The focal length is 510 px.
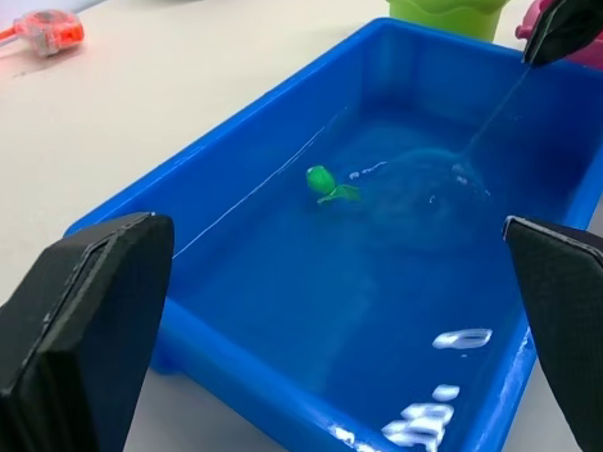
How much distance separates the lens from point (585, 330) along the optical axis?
0.073 meters

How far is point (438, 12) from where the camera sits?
38.7cm

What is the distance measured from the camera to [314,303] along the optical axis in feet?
0.865

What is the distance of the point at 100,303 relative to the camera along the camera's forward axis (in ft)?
0.215

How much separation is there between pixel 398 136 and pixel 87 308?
332 mm

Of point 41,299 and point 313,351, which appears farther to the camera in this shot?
point 313,351

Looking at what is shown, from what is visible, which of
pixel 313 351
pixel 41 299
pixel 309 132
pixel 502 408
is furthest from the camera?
pixel 309 132

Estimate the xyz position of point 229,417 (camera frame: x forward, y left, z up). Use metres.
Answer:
(0.227, 0.032, -0.085)

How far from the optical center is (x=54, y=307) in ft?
0.208

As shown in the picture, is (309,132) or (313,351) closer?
(313,351)

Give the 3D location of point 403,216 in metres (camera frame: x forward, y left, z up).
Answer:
(0.305, -0.062, 0.006)

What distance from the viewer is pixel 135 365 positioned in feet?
0.266

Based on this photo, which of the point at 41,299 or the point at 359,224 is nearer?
the point at 41,299

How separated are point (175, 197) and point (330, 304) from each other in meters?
0.099

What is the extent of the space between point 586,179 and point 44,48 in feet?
1.731

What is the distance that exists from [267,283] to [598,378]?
0.213 metres

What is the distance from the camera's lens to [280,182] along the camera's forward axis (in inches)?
13.05

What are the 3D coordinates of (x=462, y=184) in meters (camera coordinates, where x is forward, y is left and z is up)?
(0.323, -0.105, 0.027)

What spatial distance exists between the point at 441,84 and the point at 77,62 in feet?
1.281

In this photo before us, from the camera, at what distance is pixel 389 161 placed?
1.142 feet

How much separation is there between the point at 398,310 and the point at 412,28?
0.700ft

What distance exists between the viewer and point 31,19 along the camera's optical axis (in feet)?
1.769

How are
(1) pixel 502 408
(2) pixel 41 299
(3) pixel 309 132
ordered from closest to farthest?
1. (2) pixel 41 299
2. (1) pixel 502 408
3. (3) pixel 309 132
